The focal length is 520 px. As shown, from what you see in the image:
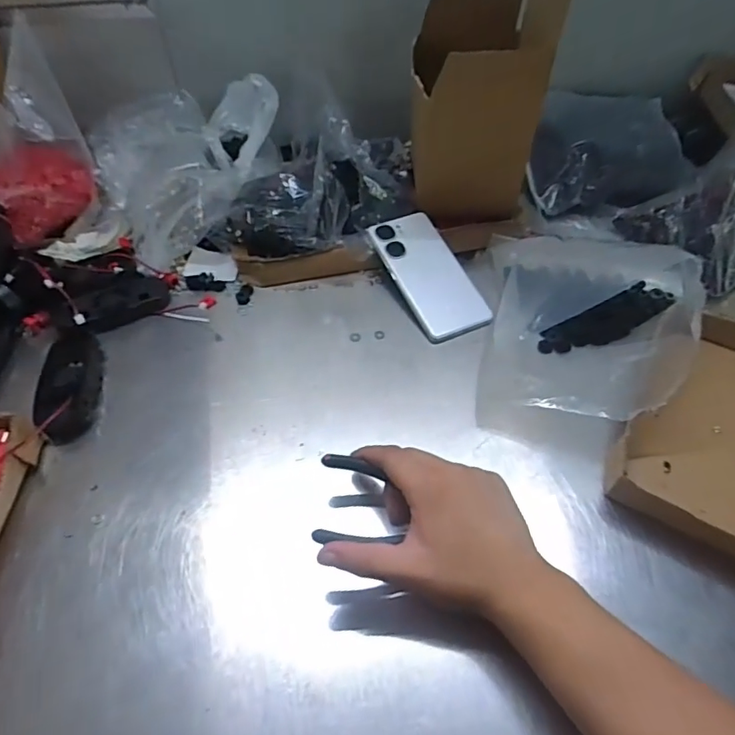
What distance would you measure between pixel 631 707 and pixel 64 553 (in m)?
0.384

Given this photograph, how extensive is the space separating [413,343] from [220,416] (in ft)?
0.666

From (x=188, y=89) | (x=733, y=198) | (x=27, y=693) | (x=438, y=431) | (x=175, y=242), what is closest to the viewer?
(x=27, y=693)

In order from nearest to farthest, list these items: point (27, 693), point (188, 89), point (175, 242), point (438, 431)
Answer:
1. point (27, 693)
2. point (438, 431)
3. point (175, 242)
4. point (188, 89)

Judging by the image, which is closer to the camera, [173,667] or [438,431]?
[173,667]

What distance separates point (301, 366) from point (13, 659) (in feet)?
0.990

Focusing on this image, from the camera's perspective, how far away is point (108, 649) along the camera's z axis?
355 mm

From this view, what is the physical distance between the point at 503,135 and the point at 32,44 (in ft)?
1.745

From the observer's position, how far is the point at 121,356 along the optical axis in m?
0.522

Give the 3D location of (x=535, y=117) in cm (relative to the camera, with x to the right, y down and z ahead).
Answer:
(17.5, -26.1, 52.9)

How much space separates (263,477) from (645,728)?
0.972 ft

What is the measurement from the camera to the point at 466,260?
0.627 metres

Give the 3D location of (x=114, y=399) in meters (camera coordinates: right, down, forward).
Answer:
(-0.239, 0.029, 0.490)

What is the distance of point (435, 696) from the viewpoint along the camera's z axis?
1.088 feet

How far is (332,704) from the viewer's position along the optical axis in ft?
1.079

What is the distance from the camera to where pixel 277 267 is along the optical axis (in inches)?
22.79

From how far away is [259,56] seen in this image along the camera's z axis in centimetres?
74.2

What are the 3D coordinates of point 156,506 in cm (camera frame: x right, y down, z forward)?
(-16.8, 11.0, 41.6)

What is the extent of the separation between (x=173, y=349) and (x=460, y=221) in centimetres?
37.2

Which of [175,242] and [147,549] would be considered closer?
[147,549]

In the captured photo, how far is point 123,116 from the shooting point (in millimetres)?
691

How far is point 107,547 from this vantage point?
0.397 metres
